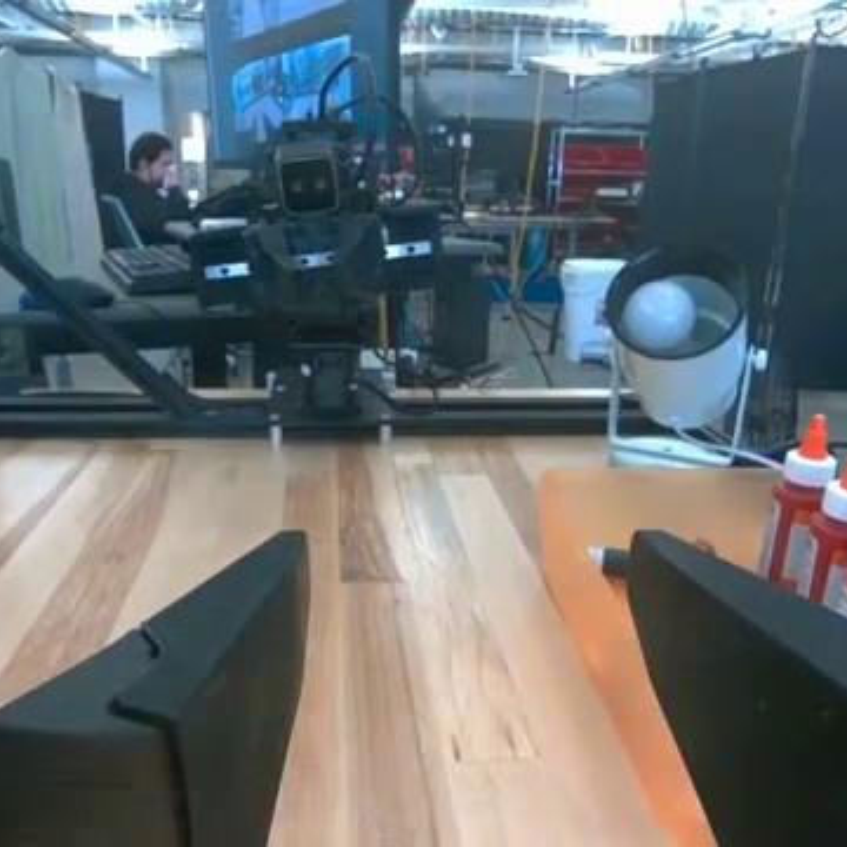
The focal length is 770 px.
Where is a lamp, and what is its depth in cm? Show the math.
Pixel: (685, 361)
Endpoints: (613, 358), (766, 356)
Size in pixels = sqrt((766 - 613)^2 + (358 - 356)^2) = 153 px
Actual size ≈ 12.5 cm
Depth = focal length * actual size / size in pixels = 770 * 12.5 / 153 = 62.9 cm
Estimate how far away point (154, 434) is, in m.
0.76
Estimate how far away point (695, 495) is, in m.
0.51
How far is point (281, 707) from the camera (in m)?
0.09
